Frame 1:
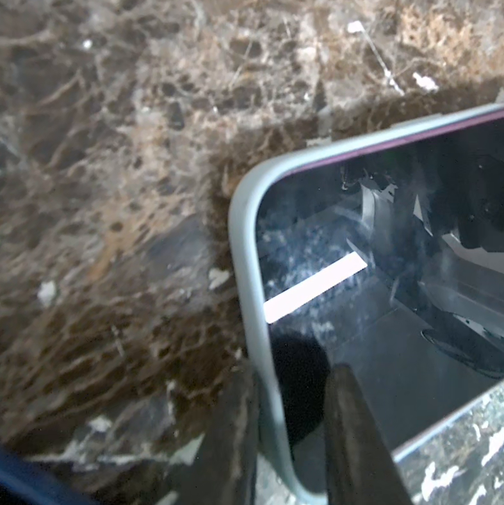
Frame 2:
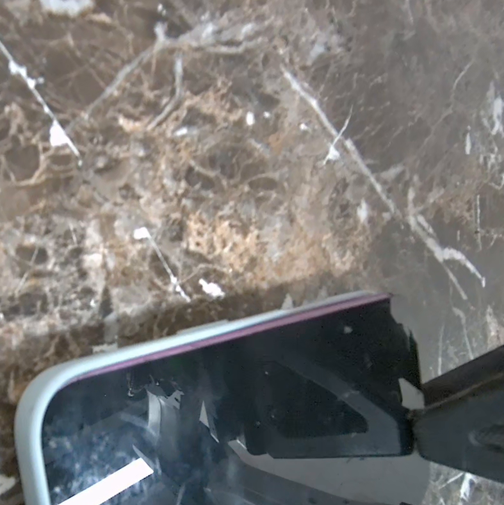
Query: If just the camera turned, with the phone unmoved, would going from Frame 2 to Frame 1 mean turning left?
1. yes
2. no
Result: 1
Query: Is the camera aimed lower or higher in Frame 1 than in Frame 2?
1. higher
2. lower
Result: 2
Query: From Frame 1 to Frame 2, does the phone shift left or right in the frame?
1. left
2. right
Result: 1
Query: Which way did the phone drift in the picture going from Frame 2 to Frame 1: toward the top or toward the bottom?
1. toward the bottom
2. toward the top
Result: 2
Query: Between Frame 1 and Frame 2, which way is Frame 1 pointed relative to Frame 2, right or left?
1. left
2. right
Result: 1
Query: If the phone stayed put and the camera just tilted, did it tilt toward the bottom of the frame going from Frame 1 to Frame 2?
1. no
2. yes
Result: 1
